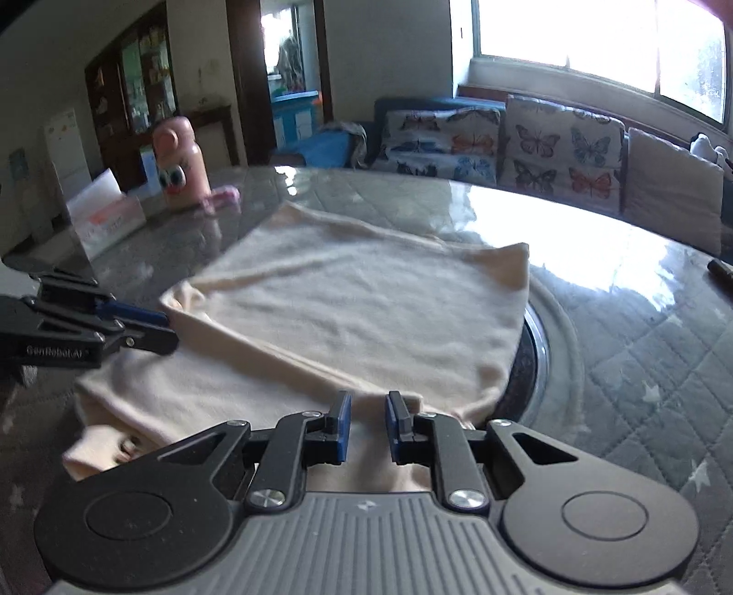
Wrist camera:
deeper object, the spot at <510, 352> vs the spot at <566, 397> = spot at <510, 352>
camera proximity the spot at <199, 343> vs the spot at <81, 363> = spot at <81, 363>
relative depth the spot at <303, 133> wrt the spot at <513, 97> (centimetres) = 188
